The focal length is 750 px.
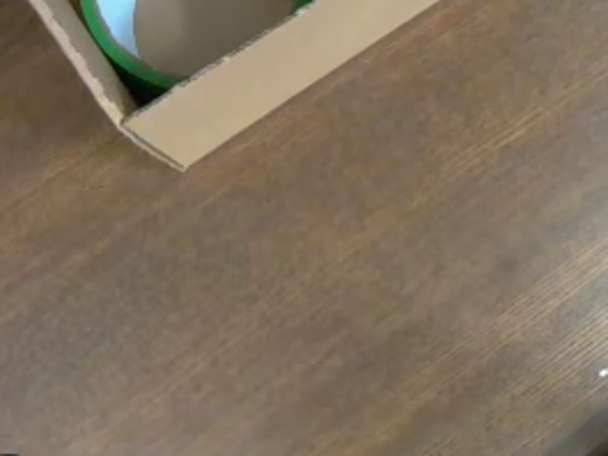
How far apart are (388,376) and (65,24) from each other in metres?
0.197

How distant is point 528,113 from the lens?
34.3cm

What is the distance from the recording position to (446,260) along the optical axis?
0.342 m

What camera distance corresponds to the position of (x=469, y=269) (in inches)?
13.43

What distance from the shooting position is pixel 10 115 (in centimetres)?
35.6

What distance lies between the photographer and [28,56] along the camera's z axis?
0.357m

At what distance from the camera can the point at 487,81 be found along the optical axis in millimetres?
345

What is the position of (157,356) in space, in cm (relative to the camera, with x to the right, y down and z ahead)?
(-6.4, 5.8, 34.7)

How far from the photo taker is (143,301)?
1.144 feet

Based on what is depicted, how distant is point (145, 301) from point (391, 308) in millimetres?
110

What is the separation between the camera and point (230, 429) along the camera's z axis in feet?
1.127

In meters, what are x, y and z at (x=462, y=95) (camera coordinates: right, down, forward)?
(0.075, -0.063, 0.346)

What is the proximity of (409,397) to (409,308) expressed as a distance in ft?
0.135

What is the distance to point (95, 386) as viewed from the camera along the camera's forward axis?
1.141 ft

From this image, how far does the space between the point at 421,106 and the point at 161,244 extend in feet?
0.441

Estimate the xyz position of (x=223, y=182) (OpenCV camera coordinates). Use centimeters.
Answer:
(-3.5, -2.1, 35.0)

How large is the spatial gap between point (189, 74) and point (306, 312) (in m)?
0.122

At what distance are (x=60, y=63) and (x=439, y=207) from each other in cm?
18.4
